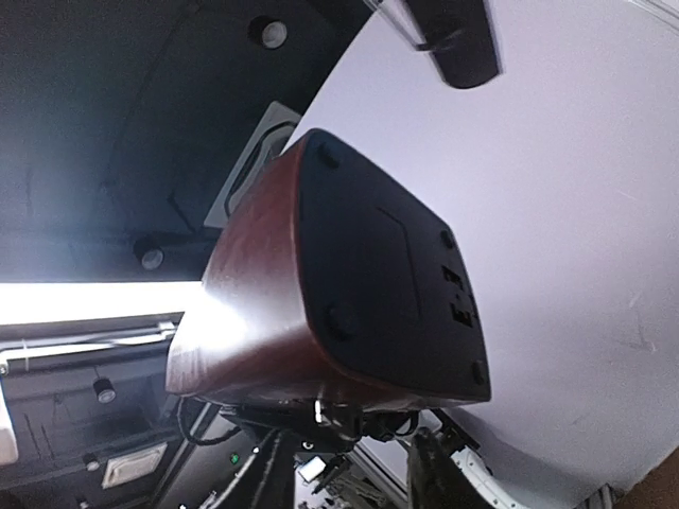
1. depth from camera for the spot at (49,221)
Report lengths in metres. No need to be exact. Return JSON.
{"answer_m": 1.8}
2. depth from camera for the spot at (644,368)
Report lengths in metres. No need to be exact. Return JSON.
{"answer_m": 0.4}
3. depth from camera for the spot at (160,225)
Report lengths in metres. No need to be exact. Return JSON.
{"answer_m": 2.4}
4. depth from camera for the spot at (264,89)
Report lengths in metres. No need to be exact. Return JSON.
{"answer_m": 2.3}
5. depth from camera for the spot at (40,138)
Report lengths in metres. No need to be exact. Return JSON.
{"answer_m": 1.5}
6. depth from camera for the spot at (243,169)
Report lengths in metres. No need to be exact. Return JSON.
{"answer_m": 2.2}
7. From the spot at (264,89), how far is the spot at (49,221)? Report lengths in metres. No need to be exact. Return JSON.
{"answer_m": 1.7}
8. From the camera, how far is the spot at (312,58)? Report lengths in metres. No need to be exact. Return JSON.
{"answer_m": 2.4}
